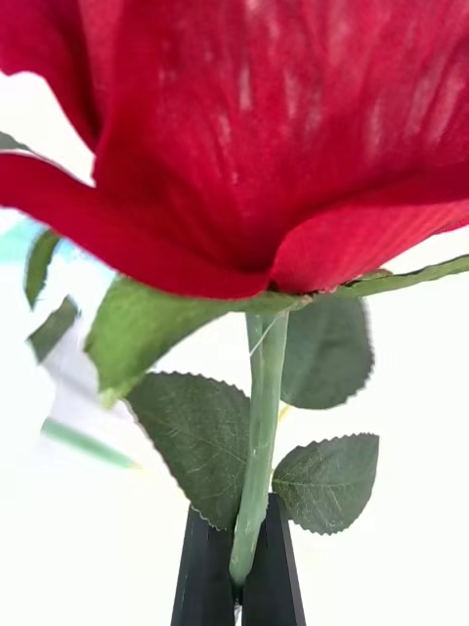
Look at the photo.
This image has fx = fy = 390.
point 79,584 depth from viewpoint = 23 cm
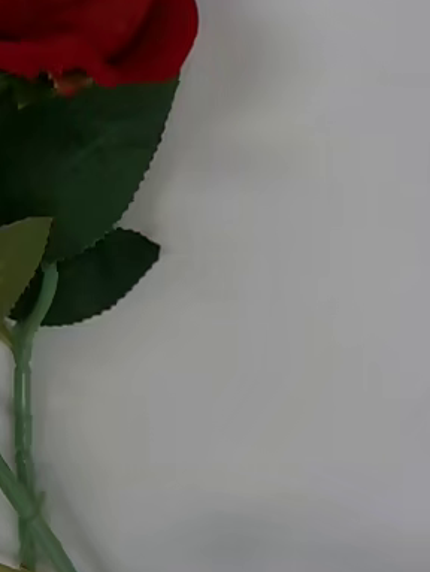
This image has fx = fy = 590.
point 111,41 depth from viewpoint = 13 cm
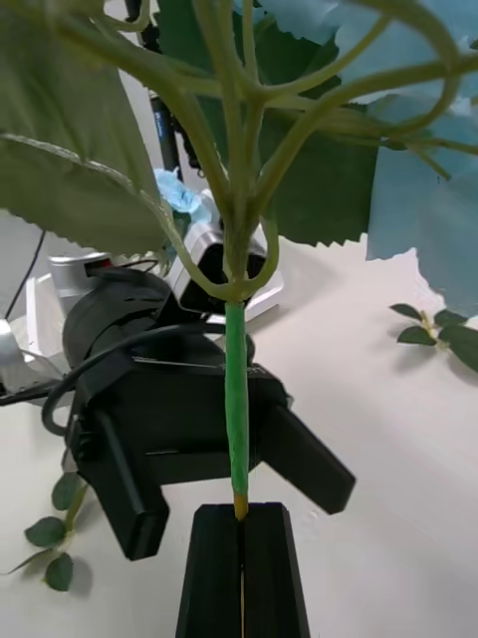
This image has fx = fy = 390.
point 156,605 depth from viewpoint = 35 cm
